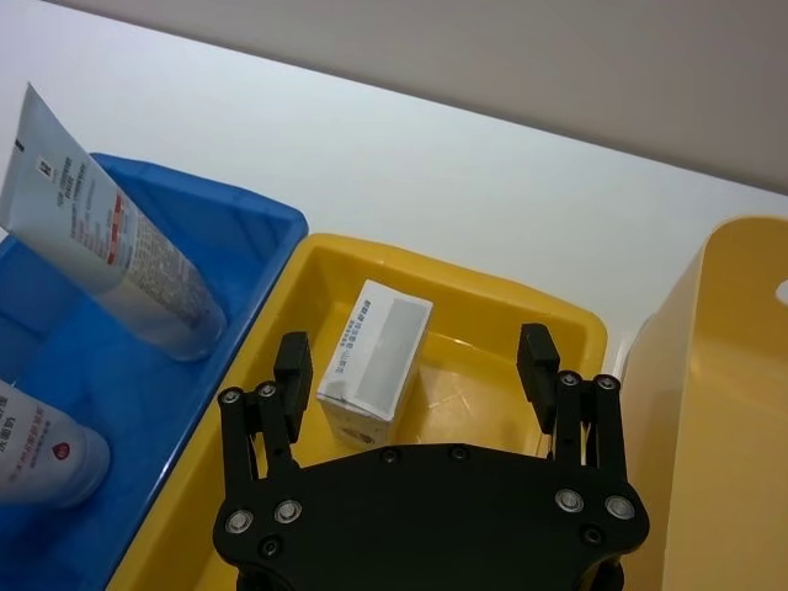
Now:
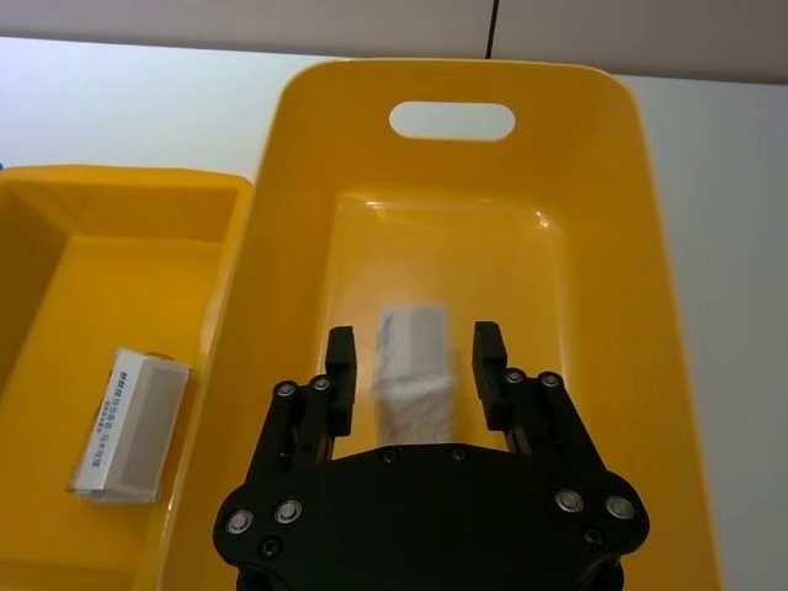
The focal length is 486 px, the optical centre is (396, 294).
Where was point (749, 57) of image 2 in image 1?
out of view
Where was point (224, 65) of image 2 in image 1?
[514, 136]
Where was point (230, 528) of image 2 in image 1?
on the gripper
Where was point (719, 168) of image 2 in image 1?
out of view
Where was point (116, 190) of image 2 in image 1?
[439, 289]
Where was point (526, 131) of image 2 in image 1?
out of view
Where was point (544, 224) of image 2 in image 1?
out of view
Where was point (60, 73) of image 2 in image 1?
[337, 112]
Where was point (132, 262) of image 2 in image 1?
hidden
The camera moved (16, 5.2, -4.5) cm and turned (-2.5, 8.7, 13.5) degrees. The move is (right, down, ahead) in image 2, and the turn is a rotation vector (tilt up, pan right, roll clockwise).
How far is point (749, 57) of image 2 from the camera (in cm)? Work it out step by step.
In image 1: out of view, so can't triangulate
Depth ≈ 38.5 cm
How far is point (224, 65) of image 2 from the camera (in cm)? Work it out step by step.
In image 1: (514, 136)
Lens distortion: small
Corrected for the turn = (514, 136) rotated by (2.5, -8.7, -13.5) degrees = (398, 101)
Parallax in x = 398 - 224 = 174 px
Pixels from centre = 398 - 396 = 2 px
Depth = (focal length * move right - pixels from centre * move ahead) / parallax = (486 * 16 - 2 * (-4.5)) / 174 = (7776 - (-9)) / 174 = 7785 / 174 = 44.7 cm
